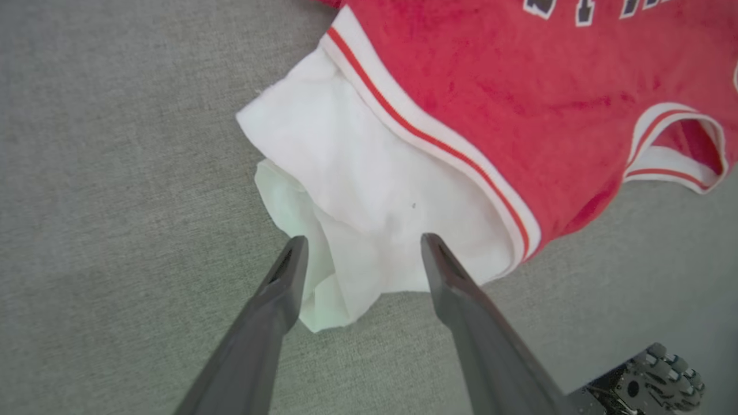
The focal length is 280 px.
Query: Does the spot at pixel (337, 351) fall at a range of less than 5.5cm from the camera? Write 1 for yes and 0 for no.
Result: 0
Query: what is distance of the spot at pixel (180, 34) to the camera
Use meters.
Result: It's roughly 0.132m from the lens.
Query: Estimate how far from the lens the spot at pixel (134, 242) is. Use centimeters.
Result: Around 12.2cm.
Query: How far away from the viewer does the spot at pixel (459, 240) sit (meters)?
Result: Roughly 0.134m.
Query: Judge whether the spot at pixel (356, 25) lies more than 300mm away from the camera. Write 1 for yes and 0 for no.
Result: 0
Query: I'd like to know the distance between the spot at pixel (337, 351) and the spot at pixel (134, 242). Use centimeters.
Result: 10.6cm
